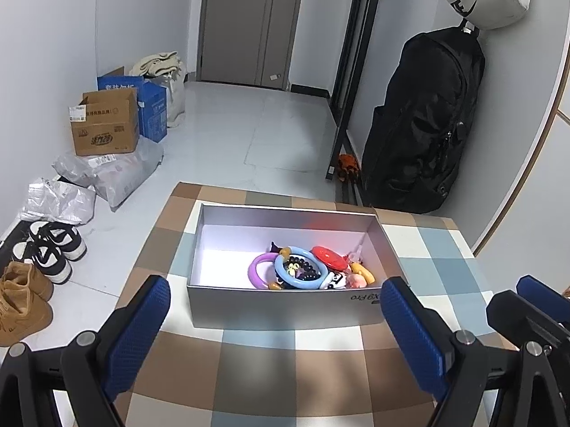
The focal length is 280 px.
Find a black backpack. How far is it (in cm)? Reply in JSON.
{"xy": [421, 129], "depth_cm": 47.6}
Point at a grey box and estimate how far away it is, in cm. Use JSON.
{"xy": [233, 235], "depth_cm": 28.2}
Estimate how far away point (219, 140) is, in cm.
142.6
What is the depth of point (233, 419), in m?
0.16
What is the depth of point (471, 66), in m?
0.39
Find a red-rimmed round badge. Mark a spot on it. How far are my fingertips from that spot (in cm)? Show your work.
Where the fingertips would meet: at (273, 278), depth ≈ 13.1 cm
Red-rimmed round badge: at (336, 261), depth ≈ 27.6 cm
Ahead = object depth - fingertip depth = 27.6 - 13.1 = 14.5 cm
Right of the fingertips ≈ 6.4 cm
Down from the fingertips ≈ 2.2 cm
Straight-line distance = sqrt(ahead^2 + right^2 + down^2) = sqrt(14.5^2 + 6.4^2 + 2.2^2) = 16.0 cm
